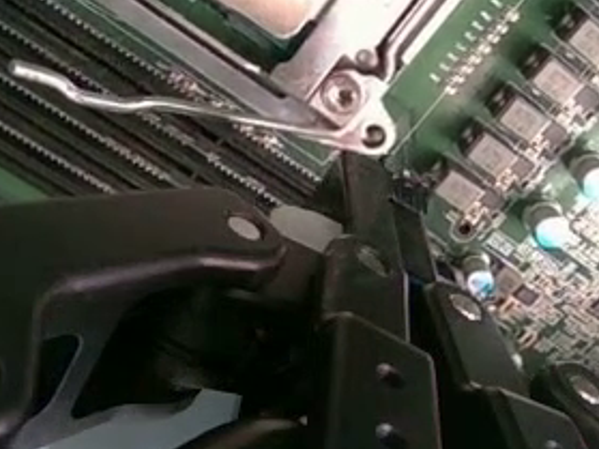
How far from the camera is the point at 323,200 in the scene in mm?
154

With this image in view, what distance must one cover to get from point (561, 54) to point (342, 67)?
0.152 feet

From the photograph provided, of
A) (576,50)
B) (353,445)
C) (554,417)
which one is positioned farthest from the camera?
(576,50)

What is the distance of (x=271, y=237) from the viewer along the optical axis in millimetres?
115

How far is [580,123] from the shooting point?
0.613 feet

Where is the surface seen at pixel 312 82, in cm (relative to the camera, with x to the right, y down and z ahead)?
(0.3, -2.9, 17.6)

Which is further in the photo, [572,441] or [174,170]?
[174,170]

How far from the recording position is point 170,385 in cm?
10.8

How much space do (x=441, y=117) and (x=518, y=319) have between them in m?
0.058

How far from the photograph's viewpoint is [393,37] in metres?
0.174

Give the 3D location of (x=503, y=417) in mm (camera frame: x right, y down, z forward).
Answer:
(23, 22, 96)

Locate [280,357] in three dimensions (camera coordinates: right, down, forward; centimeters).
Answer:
(-0.3, 1.8, 11.3)

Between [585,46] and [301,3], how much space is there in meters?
0.058

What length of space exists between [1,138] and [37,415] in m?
0.109

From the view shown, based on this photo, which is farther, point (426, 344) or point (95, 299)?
point (426, 344)

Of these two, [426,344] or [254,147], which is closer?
[426,344]

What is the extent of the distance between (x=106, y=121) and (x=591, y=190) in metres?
0.107

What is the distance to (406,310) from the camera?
11.5 centimetres

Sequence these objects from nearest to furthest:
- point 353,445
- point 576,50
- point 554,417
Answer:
point 353,445, point 554,417, point 576,50

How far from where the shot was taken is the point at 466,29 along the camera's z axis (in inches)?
6.99

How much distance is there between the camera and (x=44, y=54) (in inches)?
7.01

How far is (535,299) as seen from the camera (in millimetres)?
208

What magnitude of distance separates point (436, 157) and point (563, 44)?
3.6 centimetres
